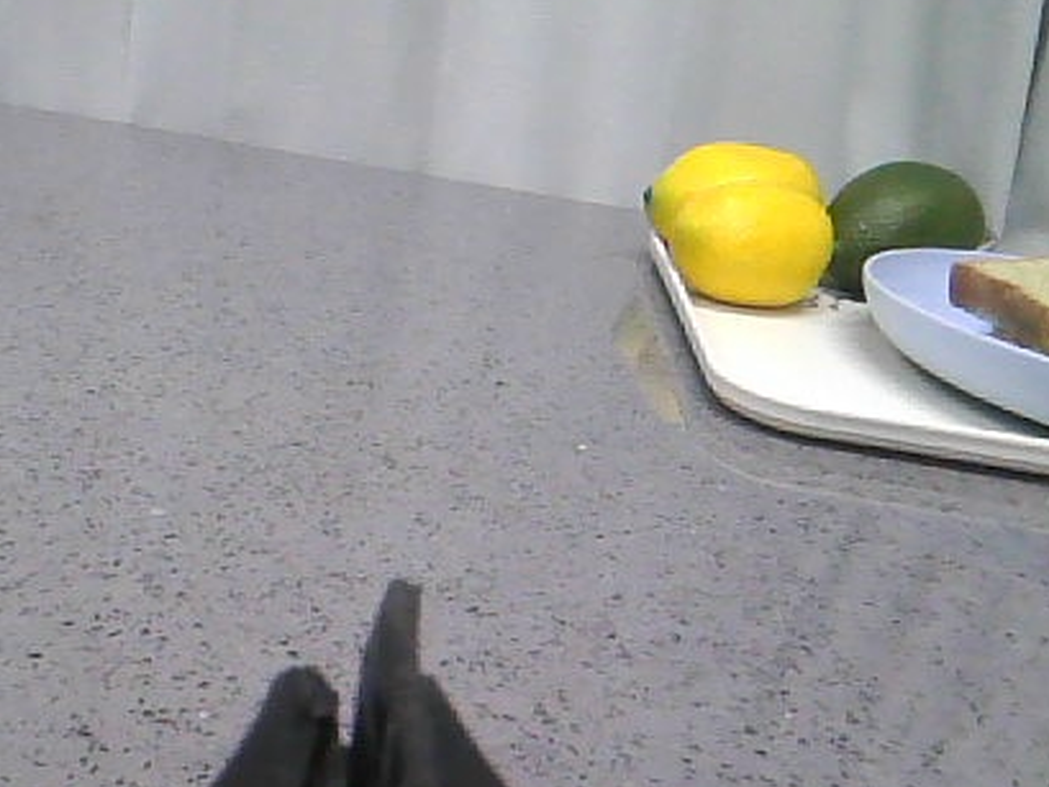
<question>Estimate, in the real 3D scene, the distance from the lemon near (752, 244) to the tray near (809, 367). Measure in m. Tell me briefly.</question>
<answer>Around 0.067 metres.</answer>
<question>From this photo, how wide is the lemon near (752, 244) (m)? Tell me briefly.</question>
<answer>0.068 metres wide.</answer>
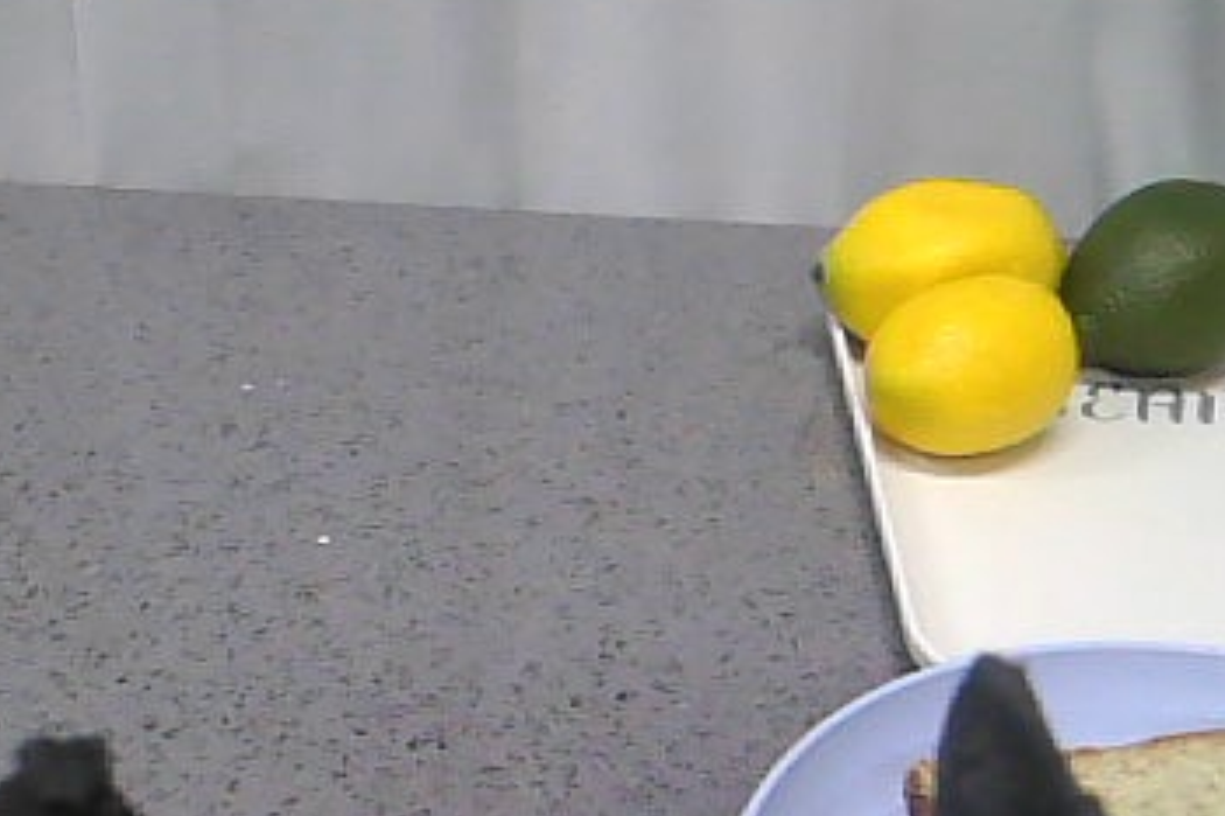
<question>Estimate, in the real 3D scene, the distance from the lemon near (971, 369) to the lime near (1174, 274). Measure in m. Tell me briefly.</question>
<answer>Around 0.098 metres.</answer>
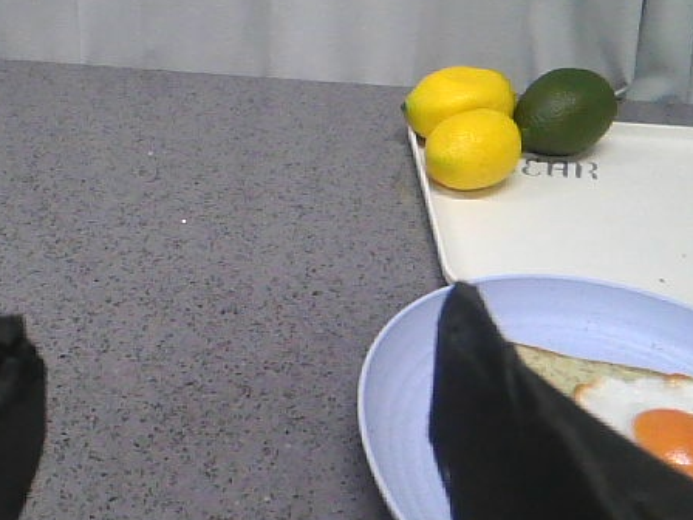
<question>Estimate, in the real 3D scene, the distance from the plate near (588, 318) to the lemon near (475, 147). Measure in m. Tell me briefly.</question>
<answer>Around 0.156 metres.</answer>
